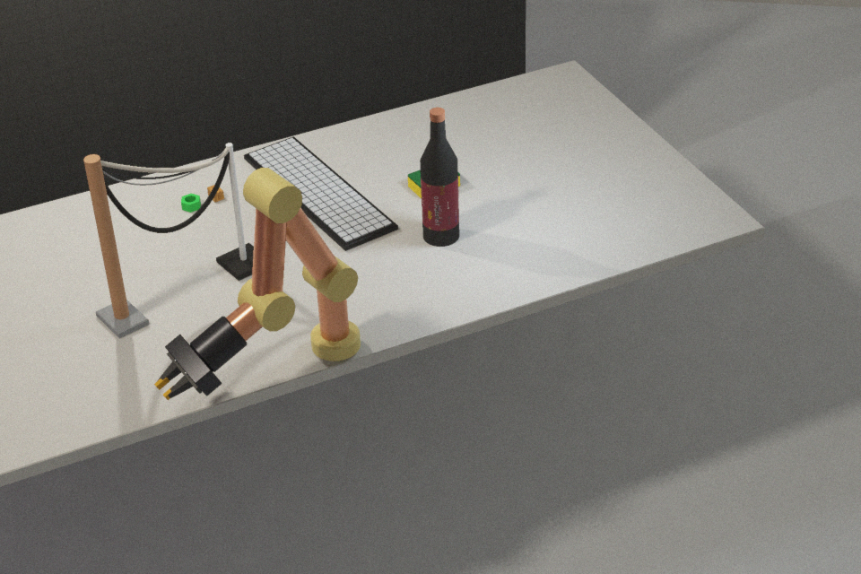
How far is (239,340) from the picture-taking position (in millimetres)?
2743

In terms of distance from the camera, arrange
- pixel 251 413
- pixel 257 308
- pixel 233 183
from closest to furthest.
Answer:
pixel 257 308 < pixel 233 183 < pixel 251 413

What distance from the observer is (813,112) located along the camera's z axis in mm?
4816

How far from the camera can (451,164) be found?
123.52 inches

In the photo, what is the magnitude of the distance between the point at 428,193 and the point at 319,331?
1.285 ft

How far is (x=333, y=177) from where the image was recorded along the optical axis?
135.11 inches

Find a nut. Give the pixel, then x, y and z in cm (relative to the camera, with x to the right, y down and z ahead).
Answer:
(190, 203), at (-51.2, -17.9, 336.2)

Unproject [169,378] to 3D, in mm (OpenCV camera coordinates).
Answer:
(-456, 159, 2759)

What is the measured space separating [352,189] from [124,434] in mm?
837

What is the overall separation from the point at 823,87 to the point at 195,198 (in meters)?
2.37

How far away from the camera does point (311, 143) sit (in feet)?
11.73

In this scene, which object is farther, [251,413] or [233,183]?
[251,413]

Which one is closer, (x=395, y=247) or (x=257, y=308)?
(x=257, y=308)

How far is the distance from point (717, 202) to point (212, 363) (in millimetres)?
1199

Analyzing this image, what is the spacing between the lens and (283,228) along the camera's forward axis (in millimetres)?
2714

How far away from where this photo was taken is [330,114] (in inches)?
155.64

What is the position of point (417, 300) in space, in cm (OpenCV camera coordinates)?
(-2.6, 2.7, 310.2)

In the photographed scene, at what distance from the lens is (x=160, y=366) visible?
116.82 inches
